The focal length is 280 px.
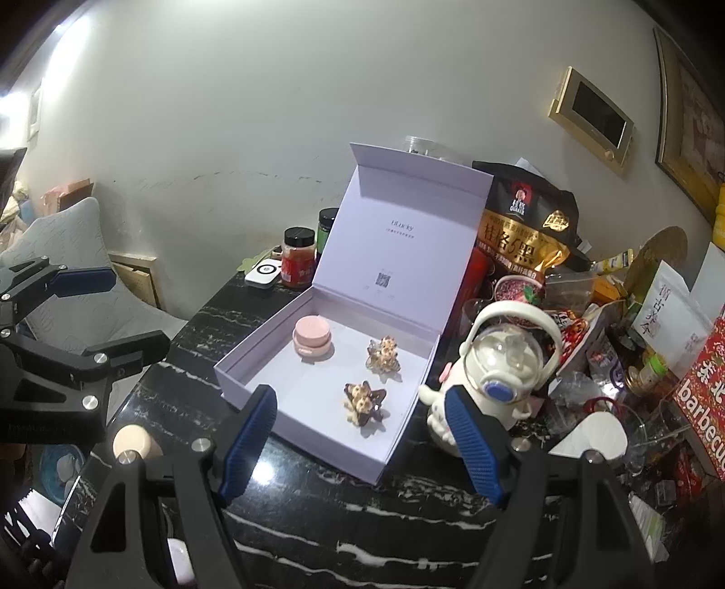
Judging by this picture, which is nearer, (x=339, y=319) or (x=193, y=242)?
(x=339, y=319)

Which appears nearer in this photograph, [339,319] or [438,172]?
[438,172]

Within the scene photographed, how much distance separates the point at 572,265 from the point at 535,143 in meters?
0.266

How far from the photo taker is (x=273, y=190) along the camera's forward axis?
0.581 metres

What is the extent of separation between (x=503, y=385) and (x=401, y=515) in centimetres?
17.5

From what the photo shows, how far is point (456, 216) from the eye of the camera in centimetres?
38.6

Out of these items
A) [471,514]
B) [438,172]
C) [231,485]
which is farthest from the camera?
[438,172]

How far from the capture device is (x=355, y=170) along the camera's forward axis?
43.3 cm

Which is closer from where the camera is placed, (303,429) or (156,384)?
(303,429)

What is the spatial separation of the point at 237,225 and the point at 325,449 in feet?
1.964

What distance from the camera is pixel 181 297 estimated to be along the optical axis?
82.2 cm

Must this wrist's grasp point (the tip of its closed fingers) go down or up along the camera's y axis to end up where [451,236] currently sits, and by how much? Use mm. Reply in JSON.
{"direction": "up", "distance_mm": 152}

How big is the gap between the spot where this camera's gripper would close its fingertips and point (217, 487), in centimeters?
8.2

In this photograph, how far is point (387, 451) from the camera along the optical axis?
0.299 m

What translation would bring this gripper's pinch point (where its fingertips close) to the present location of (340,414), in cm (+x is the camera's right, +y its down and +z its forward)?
(-2.6, 9.1, 20.4)

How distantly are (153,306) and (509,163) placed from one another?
1.189 metres

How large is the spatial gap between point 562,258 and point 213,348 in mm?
519

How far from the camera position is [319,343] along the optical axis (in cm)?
39.0

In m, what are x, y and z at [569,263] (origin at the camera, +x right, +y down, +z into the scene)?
(0.384, -0.092, 0.399)

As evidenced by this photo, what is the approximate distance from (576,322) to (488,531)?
0.324 metres

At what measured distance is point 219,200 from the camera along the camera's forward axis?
0.612 metres

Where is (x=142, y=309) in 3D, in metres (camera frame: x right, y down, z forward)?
(-0.769, -0.014, 0.765)

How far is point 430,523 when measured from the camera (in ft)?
0.756

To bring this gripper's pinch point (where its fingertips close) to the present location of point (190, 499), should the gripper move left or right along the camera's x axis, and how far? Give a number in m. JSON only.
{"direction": "left", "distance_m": 0.044}

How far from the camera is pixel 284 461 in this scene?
0.274 meters

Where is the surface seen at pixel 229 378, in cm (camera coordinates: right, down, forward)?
(-14.7, 7.3, 28.4)

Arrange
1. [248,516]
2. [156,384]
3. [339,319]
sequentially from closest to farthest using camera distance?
[248,516], [156,384], [339,319]
